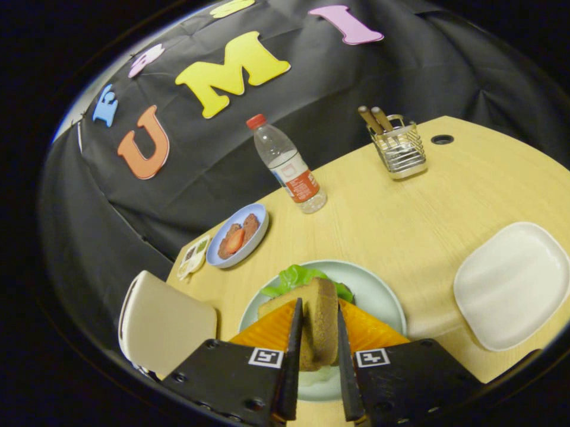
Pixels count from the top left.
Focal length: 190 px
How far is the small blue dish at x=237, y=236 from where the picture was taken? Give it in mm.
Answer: 411
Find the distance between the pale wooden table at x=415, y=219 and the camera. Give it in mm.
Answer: 206
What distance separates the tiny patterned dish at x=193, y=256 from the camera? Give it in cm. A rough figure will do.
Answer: 54
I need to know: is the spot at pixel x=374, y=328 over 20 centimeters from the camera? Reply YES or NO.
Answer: NO
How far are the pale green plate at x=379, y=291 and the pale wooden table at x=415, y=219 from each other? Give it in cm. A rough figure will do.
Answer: 12
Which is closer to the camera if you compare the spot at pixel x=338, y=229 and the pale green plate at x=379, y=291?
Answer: pale green plate at x=379, y=291
